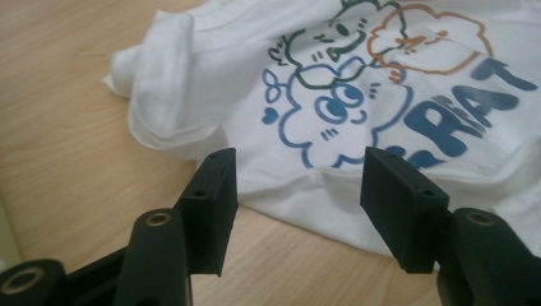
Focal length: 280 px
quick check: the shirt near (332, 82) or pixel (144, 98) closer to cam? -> pixel (144, 98)
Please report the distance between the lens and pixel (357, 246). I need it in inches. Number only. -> 6.4
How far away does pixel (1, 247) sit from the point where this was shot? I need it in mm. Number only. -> 163
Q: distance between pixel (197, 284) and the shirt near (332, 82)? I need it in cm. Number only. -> 17.0
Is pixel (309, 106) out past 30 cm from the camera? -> no
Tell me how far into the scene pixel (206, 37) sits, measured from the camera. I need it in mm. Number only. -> 245
